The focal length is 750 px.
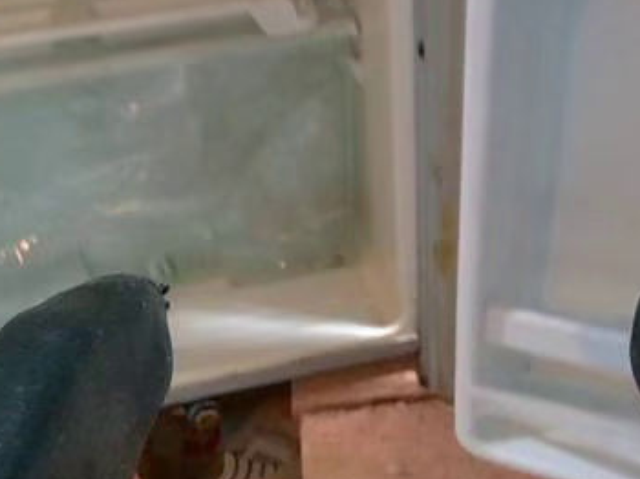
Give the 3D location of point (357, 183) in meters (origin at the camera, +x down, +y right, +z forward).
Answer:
(-0.045, 0.031, 0.612)

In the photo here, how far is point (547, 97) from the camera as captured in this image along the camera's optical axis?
31.9 cm

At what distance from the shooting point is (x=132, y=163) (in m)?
0.560

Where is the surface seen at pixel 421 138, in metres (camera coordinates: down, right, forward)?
(-0.060, 0.061, 0.445)

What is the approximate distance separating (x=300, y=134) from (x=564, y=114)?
273 mm

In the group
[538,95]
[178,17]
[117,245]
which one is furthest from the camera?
[117,245]

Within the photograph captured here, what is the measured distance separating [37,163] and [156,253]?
120mm

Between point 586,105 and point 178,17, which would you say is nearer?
point 586,105

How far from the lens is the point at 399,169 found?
19.26 inches

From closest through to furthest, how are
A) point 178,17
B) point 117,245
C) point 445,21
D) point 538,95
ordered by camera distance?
point 538,95
point 445,21
point 178,17
point 117,245

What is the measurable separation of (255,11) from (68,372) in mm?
458

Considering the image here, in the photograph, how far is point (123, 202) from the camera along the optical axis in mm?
581

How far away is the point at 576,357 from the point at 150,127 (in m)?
0.333

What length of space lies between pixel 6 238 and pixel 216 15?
0.782 feet

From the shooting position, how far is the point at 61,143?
537 millimetres

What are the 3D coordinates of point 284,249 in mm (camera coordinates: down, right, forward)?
(9, -30, 641)

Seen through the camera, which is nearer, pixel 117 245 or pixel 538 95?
pixel 538 95

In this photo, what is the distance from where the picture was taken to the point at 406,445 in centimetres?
57.3

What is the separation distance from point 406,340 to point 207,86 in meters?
0.248

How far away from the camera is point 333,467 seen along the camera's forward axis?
1.867 ft

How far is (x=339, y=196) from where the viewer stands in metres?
0.619

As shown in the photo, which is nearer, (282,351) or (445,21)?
(445,21)

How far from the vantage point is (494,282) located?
0.378m
